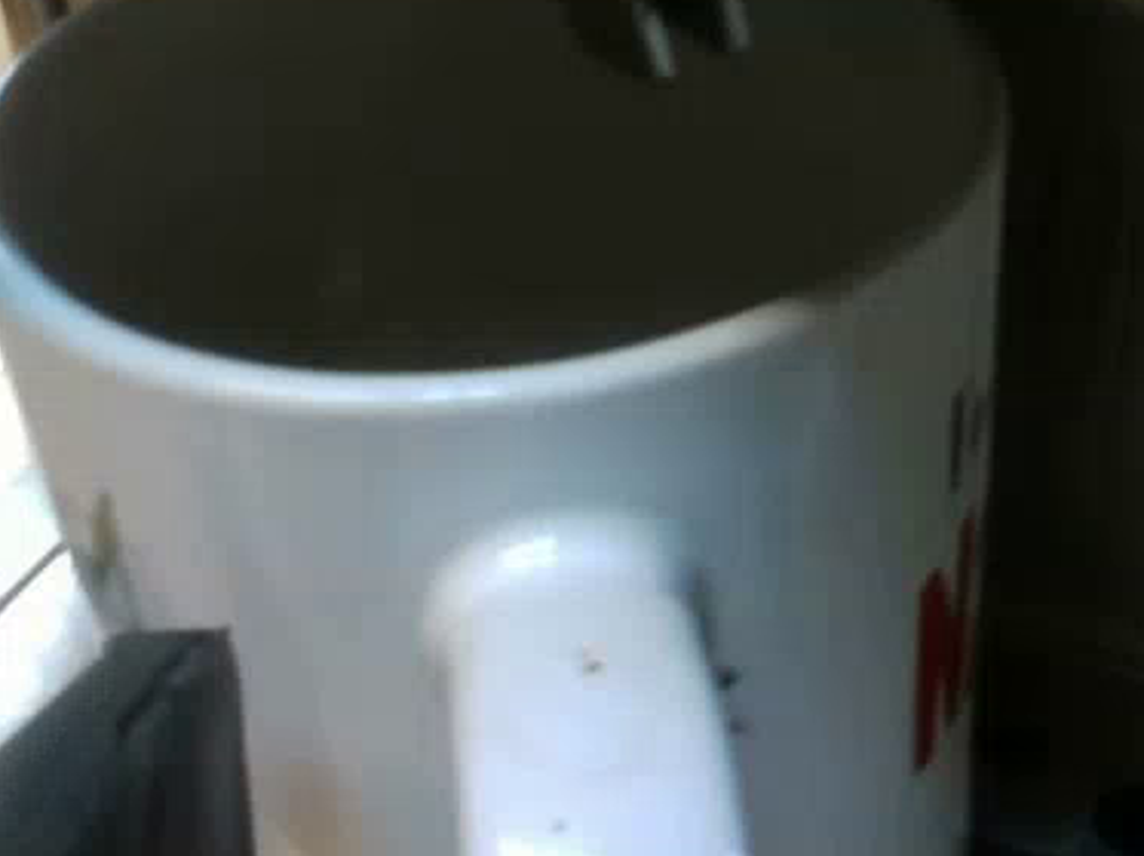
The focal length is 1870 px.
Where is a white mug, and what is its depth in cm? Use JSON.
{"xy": [538, 388], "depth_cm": 12.0}
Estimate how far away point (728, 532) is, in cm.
12.9
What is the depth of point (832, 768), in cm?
14.8
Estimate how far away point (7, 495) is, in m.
0.257
